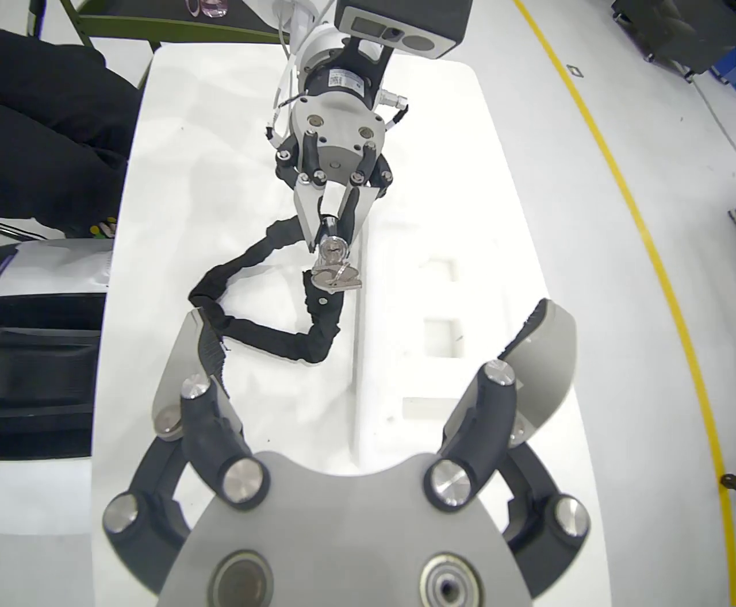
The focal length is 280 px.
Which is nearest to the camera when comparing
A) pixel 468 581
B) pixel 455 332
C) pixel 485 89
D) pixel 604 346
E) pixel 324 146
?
pixel 468 581

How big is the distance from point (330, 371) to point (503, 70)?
7.015 ft

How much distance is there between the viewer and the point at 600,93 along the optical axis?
1.720 m

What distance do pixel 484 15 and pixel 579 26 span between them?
3.497 ft

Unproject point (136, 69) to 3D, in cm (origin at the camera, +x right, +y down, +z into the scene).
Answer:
(-98.3, -101.4, 114.8)

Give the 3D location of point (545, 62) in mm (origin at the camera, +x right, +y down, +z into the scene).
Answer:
(1305, -1577, 1707)

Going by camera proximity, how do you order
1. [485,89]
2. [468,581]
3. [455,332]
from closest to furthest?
[468,581] → [455,332] → [485,89]

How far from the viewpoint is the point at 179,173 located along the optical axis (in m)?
0.377

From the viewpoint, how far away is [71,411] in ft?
1.708

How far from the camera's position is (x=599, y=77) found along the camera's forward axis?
1.792 m

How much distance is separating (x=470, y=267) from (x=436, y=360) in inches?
5.39

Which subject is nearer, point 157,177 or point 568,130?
point 157,177

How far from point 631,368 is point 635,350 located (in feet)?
0.317

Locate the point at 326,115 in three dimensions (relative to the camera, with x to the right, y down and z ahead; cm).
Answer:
(-2.2, -13.7, 20.8)

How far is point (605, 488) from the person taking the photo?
93.2 cm

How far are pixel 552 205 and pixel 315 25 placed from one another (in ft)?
4.920

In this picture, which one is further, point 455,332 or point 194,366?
point 455,332

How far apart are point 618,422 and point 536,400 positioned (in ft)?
4.835

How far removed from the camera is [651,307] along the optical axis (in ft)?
4.047

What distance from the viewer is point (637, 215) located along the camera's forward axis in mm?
1409

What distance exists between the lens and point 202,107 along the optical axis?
411mm

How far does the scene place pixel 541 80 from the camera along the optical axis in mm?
1622

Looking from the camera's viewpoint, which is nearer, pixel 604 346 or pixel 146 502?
pixel 146 502
